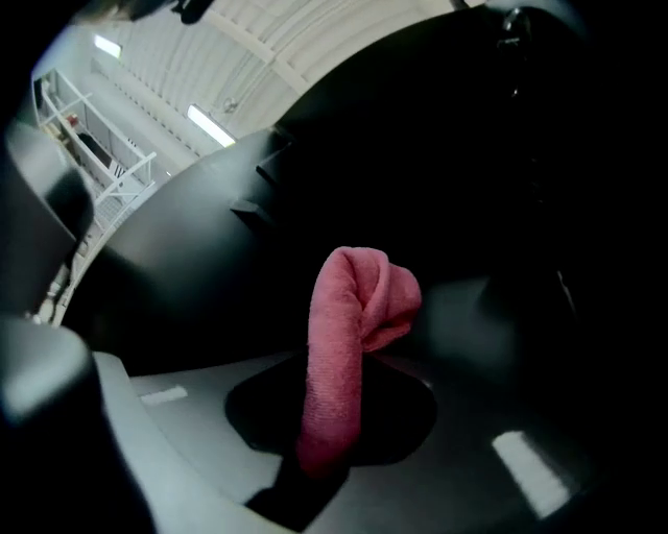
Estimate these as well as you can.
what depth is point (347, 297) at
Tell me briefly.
Looks like 8.2cm.
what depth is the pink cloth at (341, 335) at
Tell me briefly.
Looks like 7.2cm.
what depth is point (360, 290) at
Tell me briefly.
Looks like 9.1cm.
